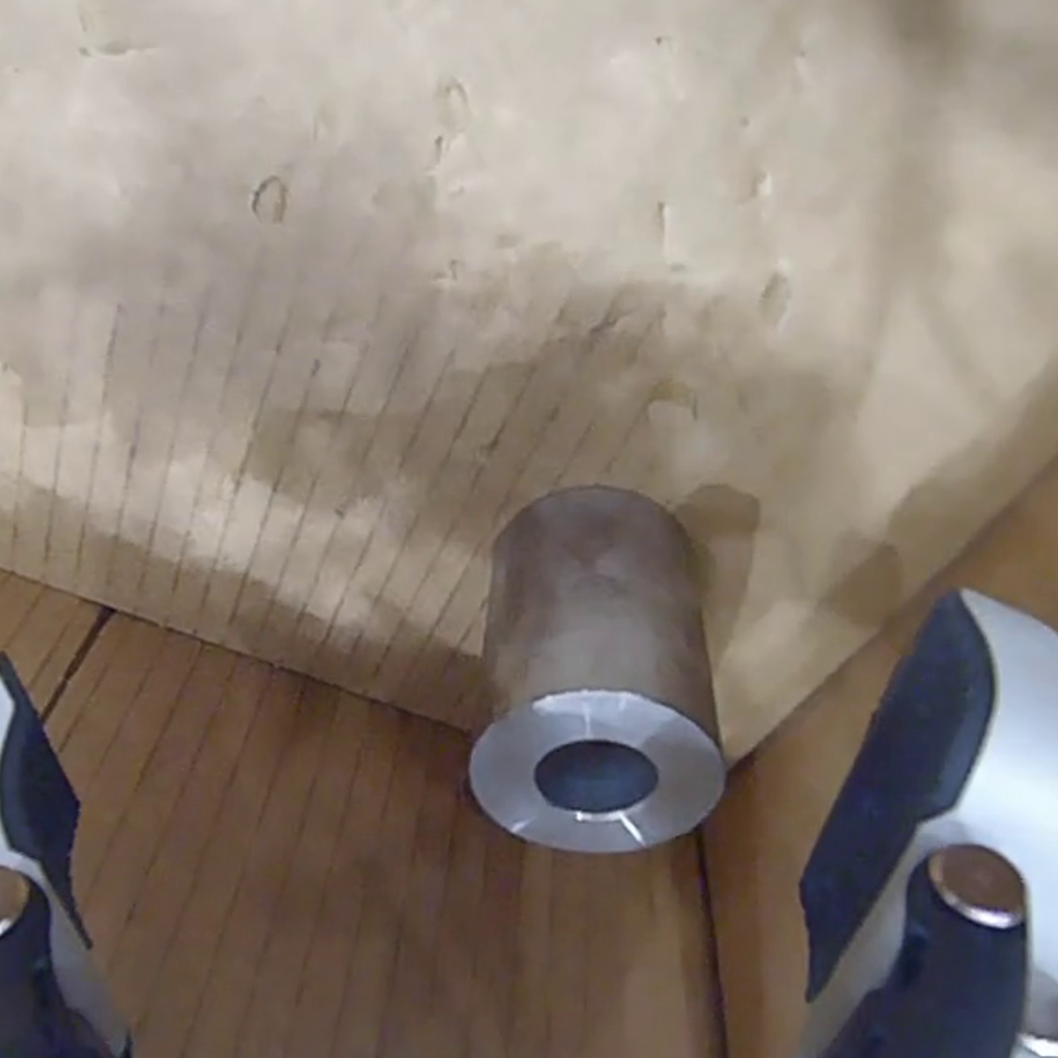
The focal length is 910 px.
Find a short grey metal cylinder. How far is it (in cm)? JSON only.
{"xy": [596, 752], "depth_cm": 13.8}
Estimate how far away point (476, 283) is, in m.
0.14
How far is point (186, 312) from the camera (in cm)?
14.6
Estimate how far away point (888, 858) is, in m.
0.09
